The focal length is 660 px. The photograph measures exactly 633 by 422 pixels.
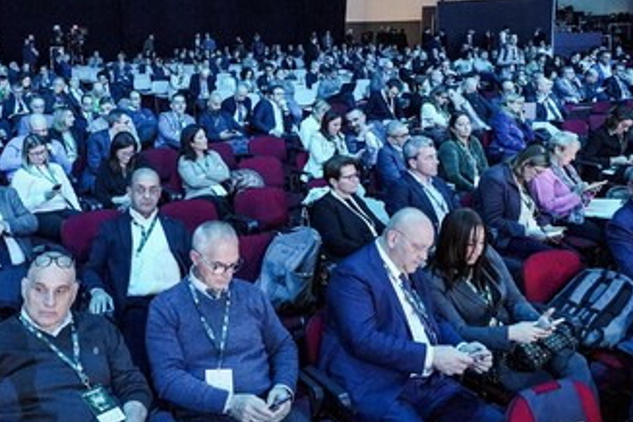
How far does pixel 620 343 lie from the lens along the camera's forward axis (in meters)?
3.36

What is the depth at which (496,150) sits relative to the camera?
24.9 ft

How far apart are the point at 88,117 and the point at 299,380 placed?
6.46 m

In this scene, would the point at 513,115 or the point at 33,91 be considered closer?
the point at 513,115

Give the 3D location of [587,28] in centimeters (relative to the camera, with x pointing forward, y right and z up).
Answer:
(1896, 731, 514)

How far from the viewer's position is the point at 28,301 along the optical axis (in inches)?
87.1

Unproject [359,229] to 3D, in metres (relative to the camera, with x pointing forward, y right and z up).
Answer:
(3.99, 0.22, -0.09)

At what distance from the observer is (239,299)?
2610 millimetres

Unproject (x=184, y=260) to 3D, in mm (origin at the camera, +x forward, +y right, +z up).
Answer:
(3560, -731, -261)

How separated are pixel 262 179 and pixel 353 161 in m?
1.83

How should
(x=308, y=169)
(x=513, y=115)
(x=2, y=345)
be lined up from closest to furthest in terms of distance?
(x=2, y=345) → (x=308, y=169) → (x=513, y=115)

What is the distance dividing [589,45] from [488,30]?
2921mm

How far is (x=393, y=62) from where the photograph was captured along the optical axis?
52.9ft

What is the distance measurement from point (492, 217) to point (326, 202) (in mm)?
1190

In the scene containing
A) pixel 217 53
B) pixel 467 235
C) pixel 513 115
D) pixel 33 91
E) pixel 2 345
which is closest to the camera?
pixel 2 345

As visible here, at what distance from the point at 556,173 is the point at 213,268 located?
3.37 m

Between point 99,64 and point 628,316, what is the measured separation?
14.5 meters

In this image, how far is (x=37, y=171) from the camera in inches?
177

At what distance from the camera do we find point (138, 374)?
7.90 ft

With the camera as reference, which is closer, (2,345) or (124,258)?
(2,345)

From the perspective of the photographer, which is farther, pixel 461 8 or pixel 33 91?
pixel 461 8

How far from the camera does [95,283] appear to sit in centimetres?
327

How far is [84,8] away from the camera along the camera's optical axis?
18932mm
